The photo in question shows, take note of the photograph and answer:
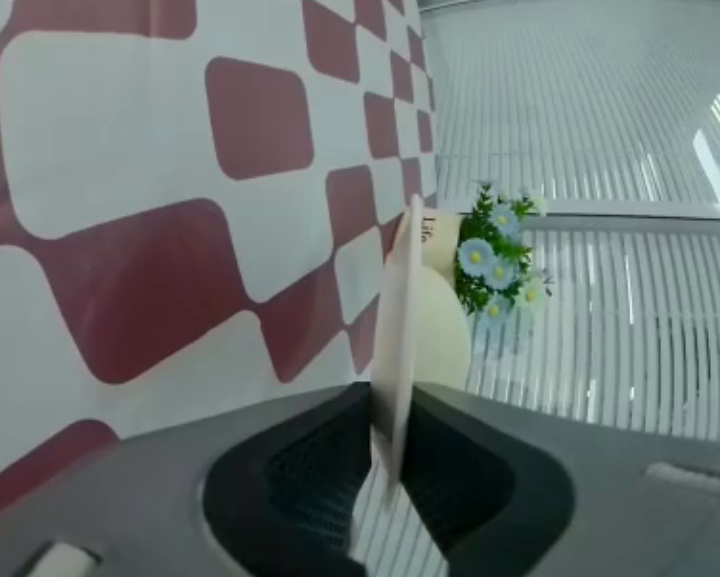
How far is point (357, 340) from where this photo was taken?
29.2 cm

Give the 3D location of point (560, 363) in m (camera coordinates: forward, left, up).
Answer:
(0.387, -0.303, -0.125)

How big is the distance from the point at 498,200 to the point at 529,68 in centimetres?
62.9

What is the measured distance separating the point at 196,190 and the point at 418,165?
0.365 metres

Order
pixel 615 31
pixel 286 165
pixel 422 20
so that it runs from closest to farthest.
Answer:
pixel 286 165 → pixel 615 31 → pixel 422 20

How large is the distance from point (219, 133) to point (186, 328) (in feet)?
0.331

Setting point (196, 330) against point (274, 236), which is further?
point (274, 236)

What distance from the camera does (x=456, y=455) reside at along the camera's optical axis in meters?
0.076

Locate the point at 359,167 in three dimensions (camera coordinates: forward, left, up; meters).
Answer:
(0.261, 0.002, 0.115)

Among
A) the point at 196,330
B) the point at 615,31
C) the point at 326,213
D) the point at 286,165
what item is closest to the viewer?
the point at 196,330

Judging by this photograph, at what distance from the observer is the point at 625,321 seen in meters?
0.354

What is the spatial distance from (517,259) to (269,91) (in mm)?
270

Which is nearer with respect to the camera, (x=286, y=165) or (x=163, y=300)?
(x=163, y=300)

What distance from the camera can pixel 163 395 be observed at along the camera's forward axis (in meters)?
0.125

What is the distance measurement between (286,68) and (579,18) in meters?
1.127

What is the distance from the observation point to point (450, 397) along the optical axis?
0.094 metres

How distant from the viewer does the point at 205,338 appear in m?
0.145

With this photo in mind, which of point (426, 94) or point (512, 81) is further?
point (512, 81)

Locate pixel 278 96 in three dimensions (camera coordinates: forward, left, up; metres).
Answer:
(0.161, 0.056, 0.122)

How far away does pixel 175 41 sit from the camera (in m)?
0.096

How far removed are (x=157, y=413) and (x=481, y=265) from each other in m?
0.269

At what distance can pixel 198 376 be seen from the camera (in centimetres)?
14.2

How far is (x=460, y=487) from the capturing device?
75 millimetres
